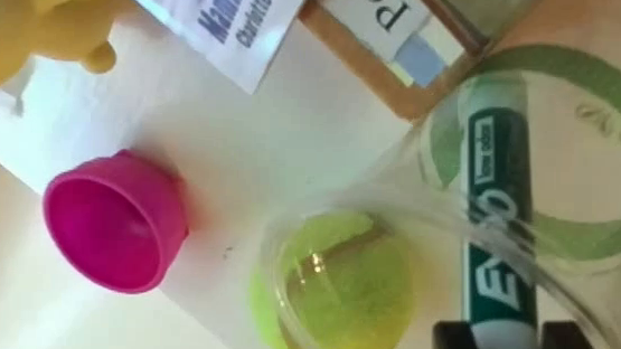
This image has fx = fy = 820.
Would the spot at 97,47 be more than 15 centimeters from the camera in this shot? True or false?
True.
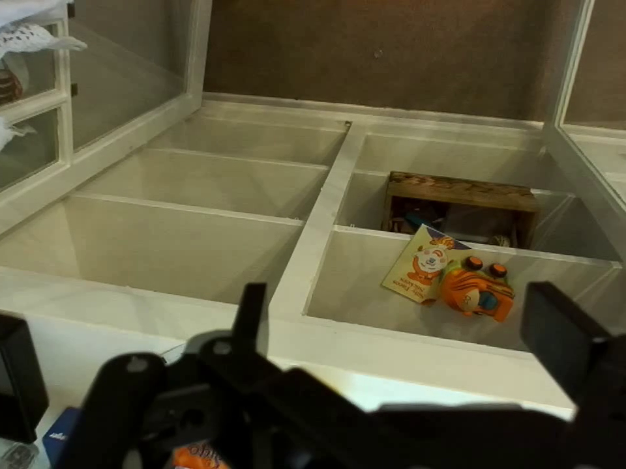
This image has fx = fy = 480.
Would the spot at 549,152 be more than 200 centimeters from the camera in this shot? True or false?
False.
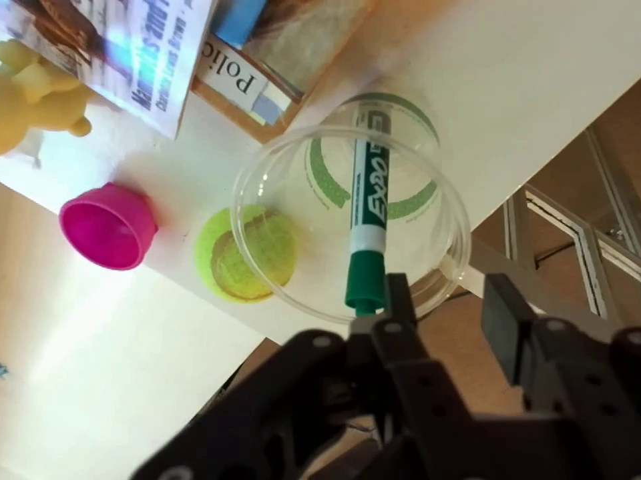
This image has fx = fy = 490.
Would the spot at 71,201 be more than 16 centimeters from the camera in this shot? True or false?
True.
